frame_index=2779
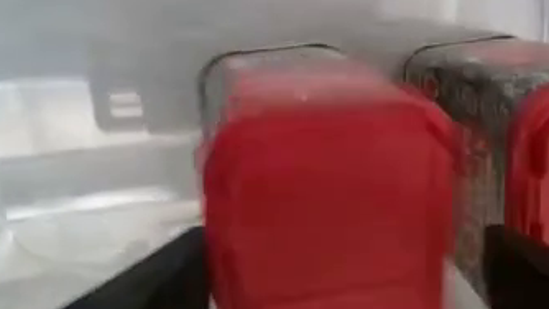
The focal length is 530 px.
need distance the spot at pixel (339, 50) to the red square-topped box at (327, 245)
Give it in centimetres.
10.0
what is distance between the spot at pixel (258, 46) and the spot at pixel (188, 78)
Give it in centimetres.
2.6
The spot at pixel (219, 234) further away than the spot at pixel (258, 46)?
no
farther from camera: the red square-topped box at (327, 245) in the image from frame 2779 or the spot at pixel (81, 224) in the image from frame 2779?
spot at pixel (81, 224) in the image from frame 2779
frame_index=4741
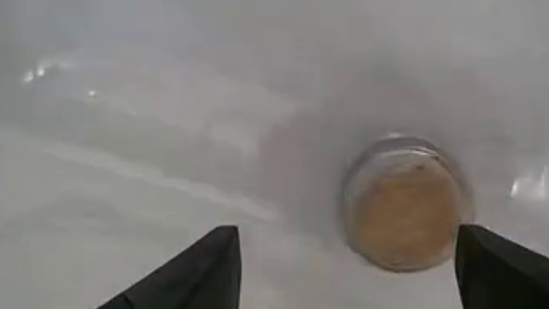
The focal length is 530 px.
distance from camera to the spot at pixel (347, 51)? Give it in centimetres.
21.0
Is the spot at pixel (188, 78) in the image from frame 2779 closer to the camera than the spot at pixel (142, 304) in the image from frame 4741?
no
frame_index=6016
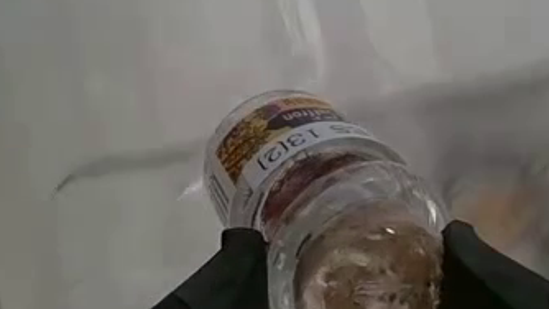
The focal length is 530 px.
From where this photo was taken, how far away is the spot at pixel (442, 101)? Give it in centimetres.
28.1
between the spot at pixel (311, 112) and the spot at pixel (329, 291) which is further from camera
spot at pixel (311, 112)
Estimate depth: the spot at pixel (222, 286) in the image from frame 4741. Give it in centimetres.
8.9
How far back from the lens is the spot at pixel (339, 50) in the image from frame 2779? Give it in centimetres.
18.0
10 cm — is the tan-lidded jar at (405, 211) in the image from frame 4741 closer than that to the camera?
no
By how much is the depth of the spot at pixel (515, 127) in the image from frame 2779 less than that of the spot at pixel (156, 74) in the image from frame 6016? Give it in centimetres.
21.6
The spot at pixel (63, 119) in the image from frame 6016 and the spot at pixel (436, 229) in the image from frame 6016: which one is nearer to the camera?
spot at pixel (436, 229) in the image from frame 6016
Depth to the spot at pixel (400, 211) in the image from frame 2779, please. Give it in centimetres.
9.5
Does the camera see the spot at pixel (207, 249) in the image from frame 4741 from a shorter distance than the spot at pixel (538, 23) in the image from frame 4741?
yes
